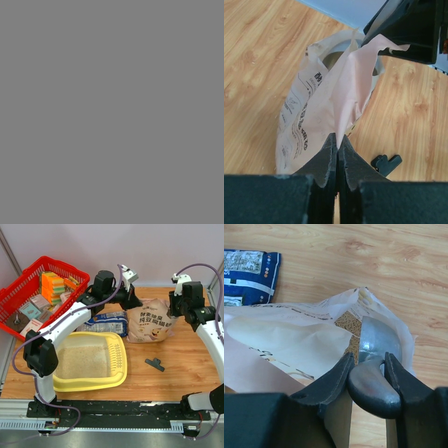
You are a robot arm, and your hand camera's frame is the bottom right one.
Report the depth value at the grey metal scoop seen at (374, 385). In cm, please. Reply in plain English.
The estimated depth of the grey metal scoop seen at (374, 385) from the camera is 8.5cm.
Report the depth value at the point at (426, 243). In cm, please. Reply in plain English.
The estimated depth of the point at (426, 243) from the camera is 39.2cm.
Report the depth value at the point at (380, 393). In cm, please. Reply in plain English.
The estimated depth of the point at (380, 393) from the camera is 7.9cm.
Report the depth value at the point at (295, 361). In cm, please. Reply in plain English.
The estimated depth of the point at (295, 361) from the camera is 17.4cm.
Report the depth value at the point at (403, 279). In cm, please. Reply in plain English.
The estimated depth of the point at (403, 279) from the camera is 39.2cm.
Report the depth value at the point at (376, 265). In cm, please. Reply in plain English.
The estimated depth of the point at (376, 265) from the camera is 39.9cm.
